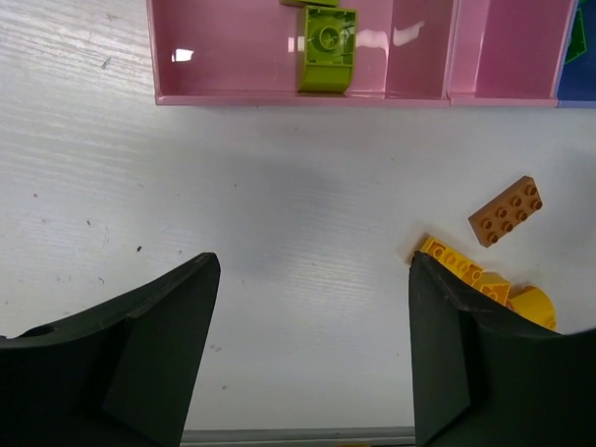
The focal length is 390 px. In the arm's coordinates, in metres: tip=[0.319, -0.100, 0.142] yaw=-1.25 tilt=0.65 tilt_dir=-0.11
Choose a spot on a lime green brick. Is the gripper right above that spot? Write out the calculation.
Lime green brick: at (328, 27)
Spot straight below the gripper: (250, 190)
Gap right in the picture ≈ 0.046 m
Gap up in the picture ≈ 0.102 m
Picture right, in the arm's axes = (cos(yaw), sin(yaw)) = (cos(-1.25), sin(-1.25)) = (0.315, -0.949)
Picture up, in the arm's axes = (-sin(yaw), cos(yaw)) = (0.949, 0.315)
Move = gap right · picture right + gap up · picture up = 0.046 · (0.315, -0.949) + 0.102 · (0.949, 0.315) = (0.111, -0.012) m
New position = tip + move = (0.319, -0.100) + (0.111, -0.012) = (0.430, -0.112) m
Distance to move = √(0.111² + (-0.012)²) = 0.112 m
Lined up (within 0.02 m)? 0.112 ≥ 0.02, so no
